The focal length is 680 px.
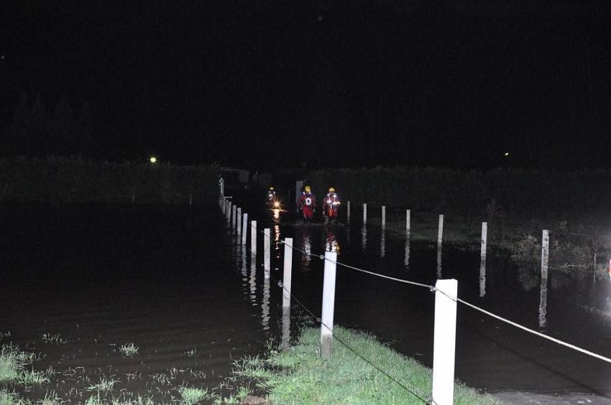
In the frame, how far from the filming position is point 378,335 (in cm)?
942

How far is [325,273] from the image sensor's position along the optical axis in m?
7.72

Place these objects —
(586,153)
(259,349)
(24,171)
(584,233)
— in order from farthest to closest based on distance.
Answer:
(586,153) > (24,171) > (584,233) > (259,349)

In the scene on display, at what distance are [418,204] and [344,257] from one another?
28033 millimetres

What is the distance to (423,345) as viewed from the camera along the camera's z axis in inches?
350

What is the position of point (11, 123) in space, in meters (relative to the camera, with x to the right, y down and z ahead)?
(-34.65, -9.35, 79.81)

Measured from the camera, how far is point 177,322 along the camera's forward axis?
9742mm

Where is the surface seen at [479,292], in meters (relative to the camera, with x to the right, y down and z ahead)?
(3.30, 1.72, 12.89)

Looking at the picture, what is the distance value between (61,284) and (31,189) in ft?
136

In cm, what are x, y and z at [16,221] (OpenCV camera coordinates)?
(-1288, 85, 3027)

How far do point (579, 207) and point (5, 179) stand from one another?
3951 cm

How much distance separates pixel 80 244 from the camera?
20.9 metres

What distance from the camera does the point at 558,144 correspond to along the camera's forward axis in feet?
232

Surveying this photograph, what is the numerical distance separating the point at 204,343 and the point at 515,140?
72.8 metres

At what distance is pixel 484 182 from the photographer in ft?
138

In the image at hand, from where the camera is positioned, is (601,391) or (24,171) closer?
(601,391)

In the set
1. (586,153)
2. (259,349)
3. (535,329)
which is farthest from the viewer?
(586,153)

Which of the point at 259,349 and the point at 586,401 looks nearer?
the point at 586,401

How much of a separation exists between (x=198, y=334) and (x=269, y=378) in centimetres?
248

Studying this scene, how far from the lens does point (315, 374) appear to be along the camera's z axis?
6805 mm

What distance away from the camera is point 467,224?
28.2 metres

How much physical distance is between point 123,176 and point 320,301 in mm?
44190

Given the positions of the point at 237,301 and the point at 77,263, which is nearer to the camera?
the point at 237,301
